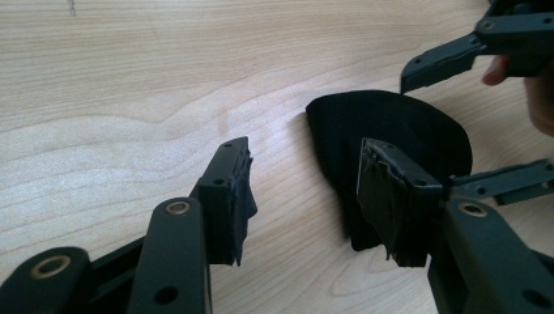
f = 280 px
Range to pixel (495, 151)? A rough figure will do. Roughly 237 mm from the viewpoint.
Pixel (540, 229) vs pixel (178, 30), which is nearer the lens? Pixel (178, 30).
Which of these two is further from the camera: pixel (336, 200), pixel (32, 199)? Pixel (336, 200) is deeper.
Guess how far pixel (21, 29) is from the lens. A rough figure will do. Close to 131 mm.
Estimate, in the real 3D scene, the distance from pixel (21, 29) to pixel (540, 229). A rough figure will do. Close to 368 mm.
